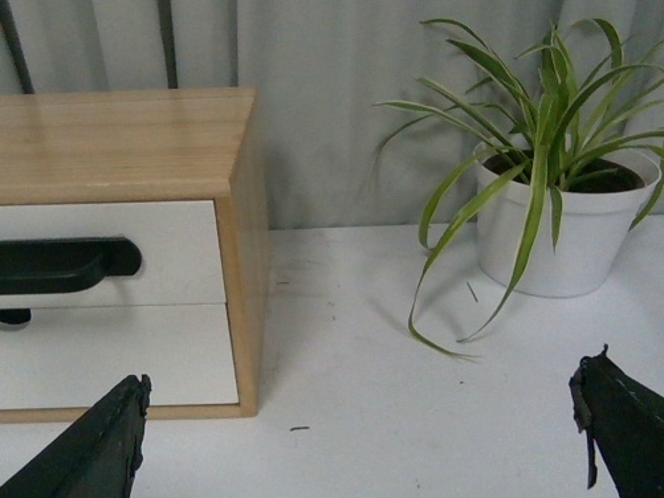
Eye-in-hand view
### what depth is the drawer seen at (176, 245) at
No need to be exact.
~34 cm

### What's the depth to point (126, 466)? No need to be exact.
~9 cm

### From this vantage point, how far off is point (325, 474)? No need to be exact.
~39 cm

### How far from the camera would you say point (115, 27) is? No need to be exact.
~54 cm

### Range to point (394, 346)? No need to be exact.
~52 cm

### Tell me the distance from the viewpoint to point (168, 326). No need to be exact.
~37 cm

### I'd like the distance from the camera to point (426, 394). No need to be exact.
~46 cm

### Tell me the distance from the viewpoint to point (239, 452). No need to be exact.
~40 cm

